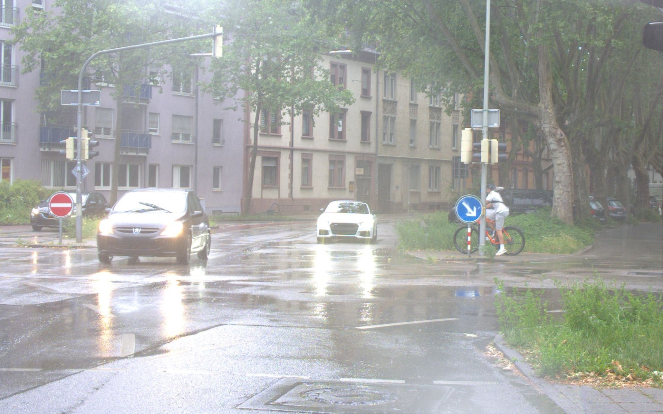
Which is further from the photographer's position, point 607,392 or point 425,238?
point 425,238

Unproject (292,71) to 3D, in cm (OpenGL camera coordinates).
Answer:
(-200, 708, -6401)

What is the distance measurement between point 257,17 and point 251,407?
2237 inches

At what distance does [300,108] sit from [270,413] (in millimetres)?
55936

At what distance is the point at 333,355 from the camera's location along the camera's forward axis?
10468 millimetres

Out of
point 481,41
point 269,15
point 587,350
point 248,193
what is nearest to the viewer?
point 587,350

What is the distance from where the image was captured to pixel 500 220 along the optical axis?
100 ft

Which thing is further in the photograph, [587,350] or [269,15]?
[269,15]

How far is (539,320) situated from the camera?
10.8m

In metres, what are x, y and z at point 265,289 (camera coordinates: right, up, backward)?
(-0.89, -1.20, -16.48)

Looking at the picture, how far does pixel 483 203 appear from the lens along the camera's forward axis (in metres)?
27.6

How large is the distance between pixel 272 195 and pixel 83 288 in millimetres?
44713

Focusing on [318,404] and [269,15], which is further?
[269,15]

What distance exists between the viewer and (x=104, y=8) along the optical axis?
2159 inches

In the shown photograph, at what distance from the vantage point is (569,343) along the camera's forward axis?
1057 cm

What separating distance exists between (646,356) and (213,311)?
559cm

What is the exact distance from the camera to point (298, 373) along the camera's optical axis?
378 inches

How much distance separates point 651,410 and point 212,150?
204 ft

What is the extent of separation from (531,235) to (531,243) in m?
0.18

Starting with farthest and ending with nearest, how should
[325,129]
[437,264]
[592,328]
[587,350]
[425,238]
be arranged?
[325,129] > [425,238] > [437,264] > [592,328] > [587,350]

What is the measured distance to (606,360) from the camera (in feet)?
32.0

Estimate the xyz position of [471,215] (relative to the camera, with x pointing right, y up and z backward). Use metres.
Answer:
(3.32, -0.30, -27.64)

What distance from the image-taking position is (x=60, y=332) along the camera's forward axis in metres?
29.7
